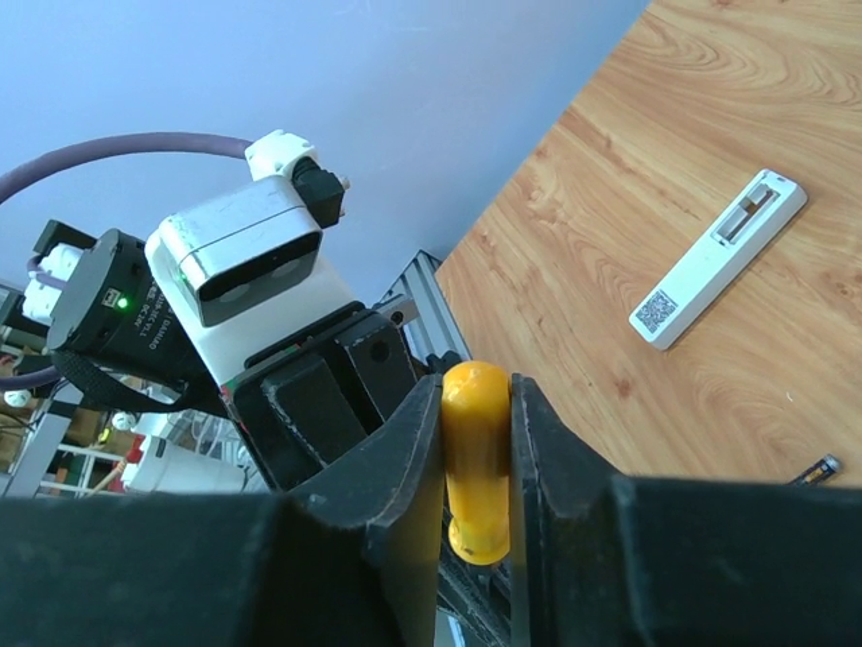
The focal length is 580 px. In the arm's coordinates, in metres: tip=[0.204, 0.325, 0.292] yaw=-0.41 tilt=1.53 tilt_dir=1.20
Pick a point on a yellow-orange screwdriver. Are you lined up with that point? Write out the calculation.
Yellow-orange screwdriver: pixel (477, 383)
Where the gripper would land if lowered straight down: (845, 573)
Gap right in the image ≈ 0.021 m (measured in the arm's xy plane; from this camera angle, the point appears left of the landing spot)
Gap up in the image ≈ -0.011 m (measured in the arm's xy plane; from this camera angle, the point appears above the landing spot)
Image right, in the arm's axes = (cos(yaw), sin(yaw)) = (cos(-0.41), sin(-0.41)) = (0.917, -0.399)
Image up, in the arm's axes = (-sin(yaw), cos(yaw)) = (0.399, 0.917)
Move = gap right × image right + gap up × image up = 0.021 × (0.917, -0.399) + (-0.011) × (0.399, 0.917) = (0.015, -0.018) m
Goal = tip + move = (0.204, 0.325) + (0.015, -0.018) = (0.219, 0.307) m
Length of the move = √(0.015² + (-0.018)²) = 0.023 m
Lined up (within 0.02 m)? 0.023 ≥ 0.02, so no
